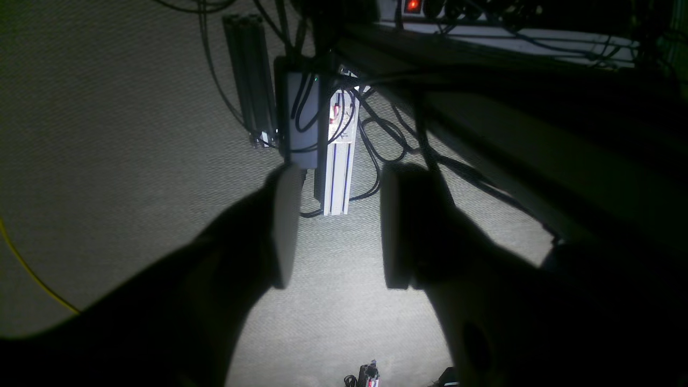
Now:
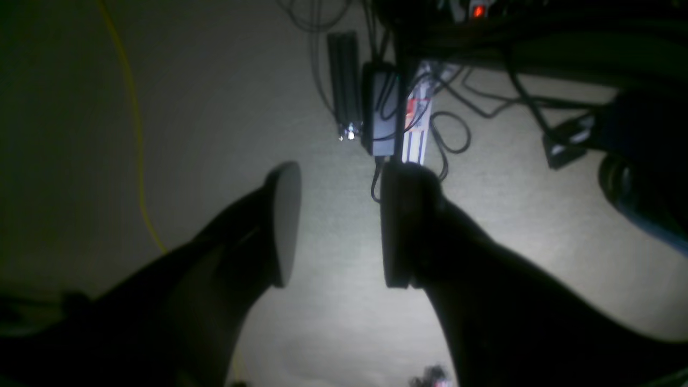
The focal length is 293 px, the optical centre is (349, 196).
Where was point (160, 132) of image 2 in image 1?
out of view
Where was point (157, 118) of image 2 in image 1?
out of view
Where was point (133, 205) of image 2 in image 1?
out of view
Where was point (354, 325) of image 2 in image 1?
out of view
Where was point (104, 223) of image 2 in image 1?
out of view
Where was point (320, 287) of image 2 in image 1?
out of view
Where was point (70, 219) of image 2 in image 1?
out of view
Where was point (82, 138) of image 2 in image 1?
out of view
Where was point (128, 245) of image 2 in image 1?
out of view
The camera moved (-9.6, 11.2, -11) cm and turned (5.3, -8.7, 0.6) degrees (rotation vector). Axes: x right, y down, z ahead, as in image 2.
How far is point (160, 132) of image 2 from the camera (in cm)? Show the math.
Same point in image 1: out of view, so can't triangulate
Estimated depth ≈ 28.6 cm
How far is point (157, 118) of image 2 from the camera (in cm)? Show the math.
Same point in image 1: out of view, so can't triangulate
Estimated depth ≈ 28.1 cm
